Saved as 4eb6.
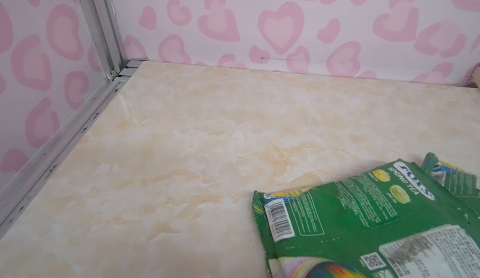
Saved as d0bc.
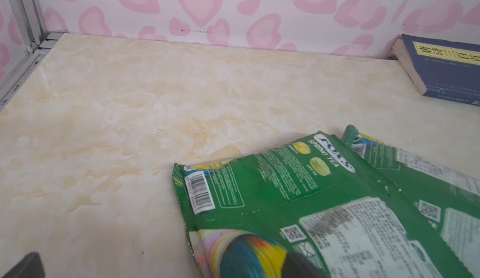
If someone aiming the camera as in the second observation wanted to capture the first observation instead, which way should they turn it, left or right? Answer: Left
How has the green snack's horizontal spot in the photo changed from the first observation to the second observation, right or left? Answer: Left
